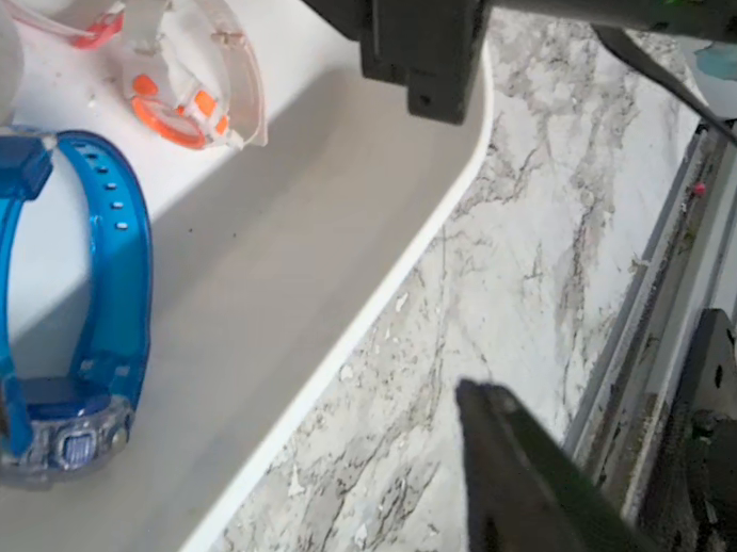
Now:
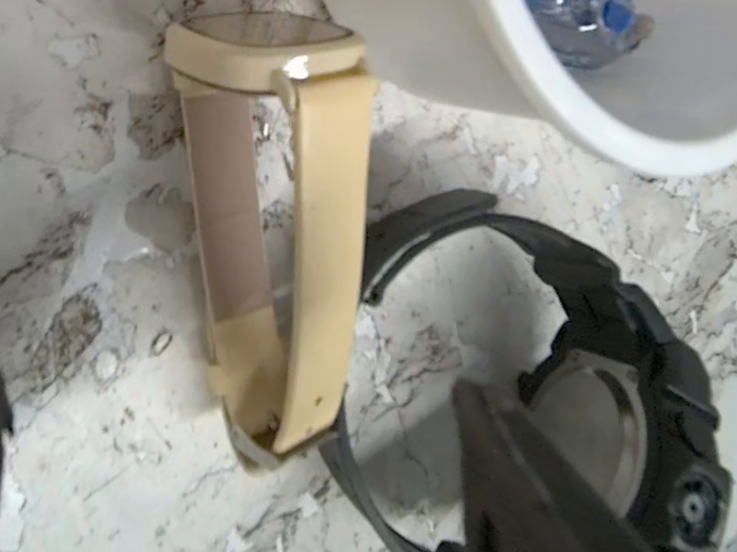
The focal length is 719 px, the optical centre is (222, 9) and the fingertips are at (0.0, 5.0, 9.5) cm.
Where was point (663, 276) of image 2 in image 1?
out of view
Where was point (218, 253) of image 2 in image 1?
out of view
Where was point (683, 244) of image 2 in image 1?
[288, 512]
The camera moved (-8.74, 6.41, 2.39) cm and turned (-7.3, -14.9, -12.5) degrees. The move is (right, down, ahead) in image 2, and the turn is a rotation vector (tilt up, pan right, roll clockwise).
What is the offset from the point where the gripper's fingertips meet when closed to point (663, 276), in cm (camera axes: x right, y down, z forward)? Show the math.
Same point in image 1: out of view, so can't triangulate
Depth by eye ~ 21.3 cm
Right of the camera ~ 13.1 cm
Down from the camera ~ 7.4 cm
From the fingertips = (right, down, depth) - fingertips = (13.1, 7.4, 21.3) - (0.0, 5.0, 9.5) = (13.1, 2.4, 11.8) cm
Is that point where the fingertips would close? no
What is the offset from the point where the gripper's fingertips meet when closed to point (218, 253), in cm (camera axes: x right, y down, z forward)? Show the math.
Same point in image 1: out of view, so can't triangulate
Depth by eye ~ 14.2 cm
Right of the camera ~ -0.1 cm
Down from the camera ~ 4.5 cm
From the fingertips = (right, down, depth) - fingertips = (-0.1, 4.5, 14.2) - (0.0, 5.0, 9.5) = (-0.1, -0.5, 4.7) cm
Is that point where the fingertips would close? no
